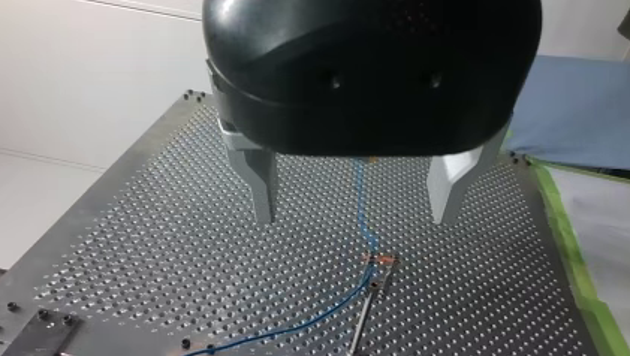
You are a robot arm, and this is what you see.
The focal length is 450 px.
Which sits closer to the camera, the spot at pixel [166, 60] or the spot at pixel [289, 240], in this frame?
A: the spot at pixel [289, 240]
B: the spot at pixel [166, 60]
A
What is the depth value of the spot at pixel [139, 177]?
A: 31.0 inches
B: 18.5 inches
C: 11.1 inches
A
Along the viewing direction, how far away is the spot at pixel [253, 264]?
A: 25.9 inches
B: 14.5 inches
A
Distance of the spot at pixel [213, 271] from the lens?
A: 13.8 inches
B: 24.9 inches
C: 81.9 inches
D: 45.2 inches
B
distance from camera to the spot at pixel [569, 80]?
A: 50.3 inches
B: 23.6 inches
A
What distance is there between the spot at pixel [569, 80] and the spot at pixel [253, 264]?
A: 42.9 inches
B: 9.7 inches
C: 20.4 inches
A
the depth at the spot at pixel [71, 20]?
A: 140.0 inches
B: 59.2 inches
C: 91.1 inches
B
